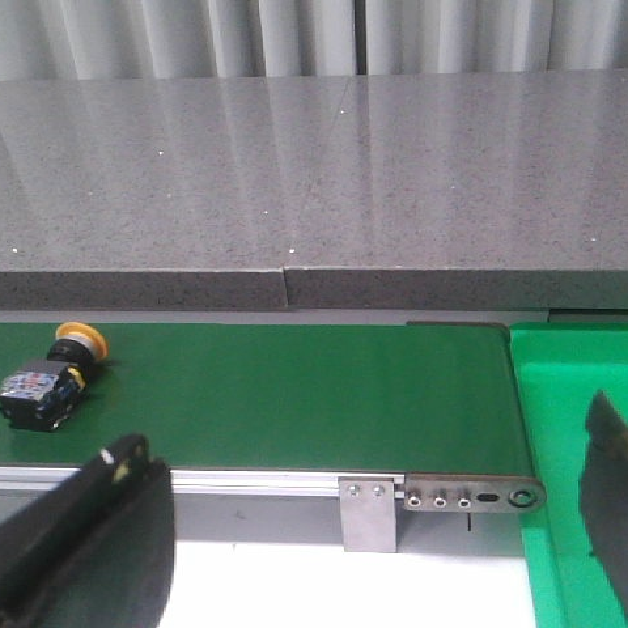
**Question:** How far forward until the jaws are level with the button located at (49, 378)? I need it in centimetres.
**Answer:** Approximately 27.9 cm.

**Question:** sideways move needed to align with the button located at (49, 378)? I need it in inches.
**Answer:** It's 8.1 in left.

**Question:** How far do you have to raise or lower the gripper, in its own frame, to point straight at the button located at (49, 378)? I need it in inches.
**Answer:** The gripper should go 5.0 in down.

